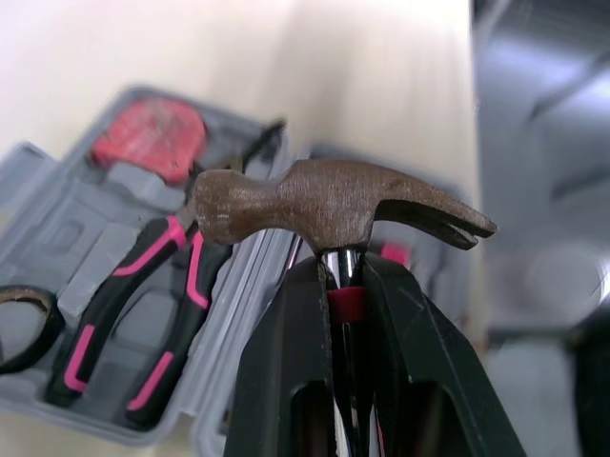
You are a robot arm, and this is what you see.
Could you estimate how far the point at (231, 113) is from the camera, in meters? 0.247
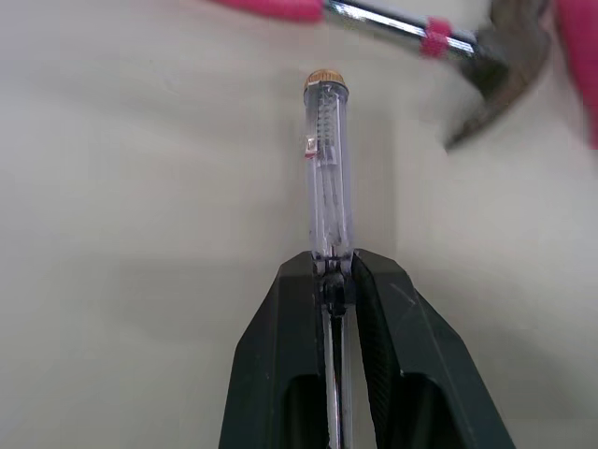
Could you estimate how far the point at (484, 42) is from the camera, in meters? 0.111
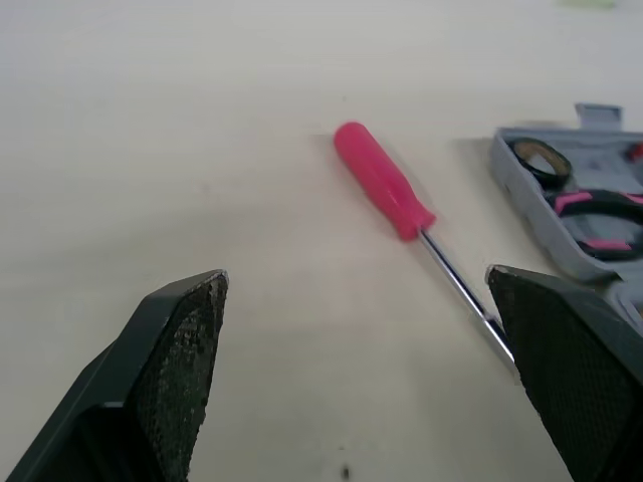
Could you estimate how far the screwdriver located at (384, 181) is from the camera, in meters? 0.209
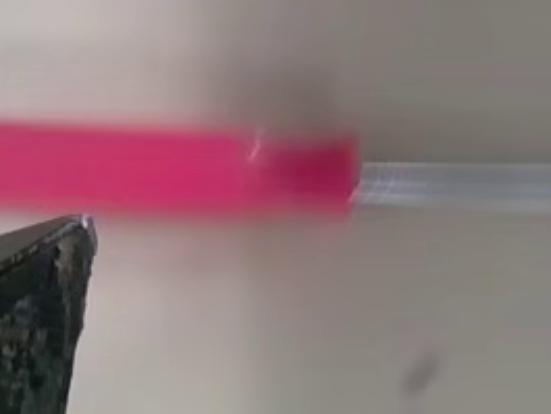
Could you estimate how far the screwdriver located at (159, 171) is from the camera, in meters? 0.181
